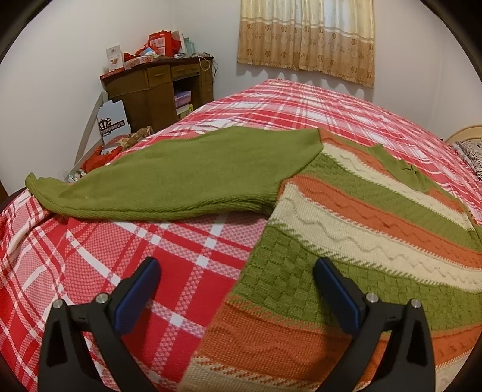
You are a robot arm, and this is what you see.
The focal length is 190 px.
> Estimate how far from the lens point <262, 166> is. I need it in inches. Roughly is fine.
Roughly 6 inches.
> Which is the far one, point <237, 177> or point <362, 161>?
Point <362, 161>.
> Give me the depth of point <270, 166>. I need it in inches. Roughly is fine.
Roughly 6 inches.
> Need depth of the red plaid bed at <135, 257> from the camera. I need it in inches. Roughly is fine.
Roughly 4 inches.
